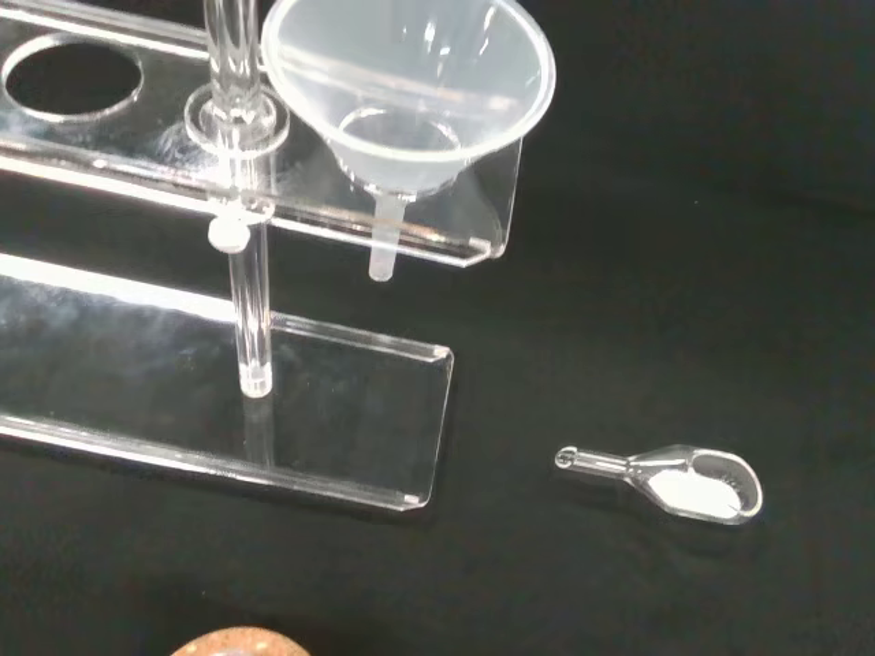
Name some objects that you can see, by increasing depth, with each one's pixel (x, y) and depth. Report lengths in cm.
1. clear glass tube: [231, 25]; 26.2 cm
2. clear plastic funnel: [406, 94]; 29.1 cm
3. clear glass tube: [249, 276]; 35.3 cm
4. clear acrylic rack: [238, 387]; 43.6 cm
5. clear glass scoop: [688, 481]; 43.6 cm

